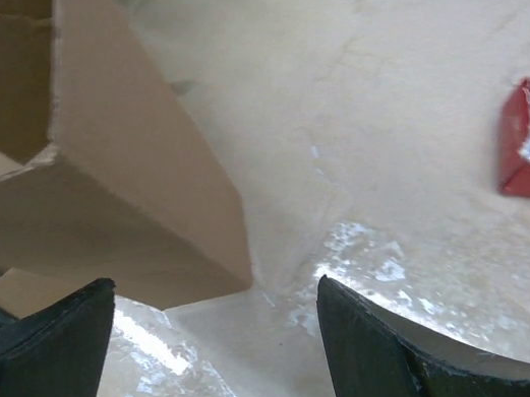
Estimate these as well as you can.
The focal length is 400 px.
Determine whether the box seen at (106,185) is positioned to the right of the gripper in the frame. No
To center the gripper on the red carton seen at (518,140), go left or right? Right
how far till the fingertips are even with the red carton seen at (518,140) 7.8 cm
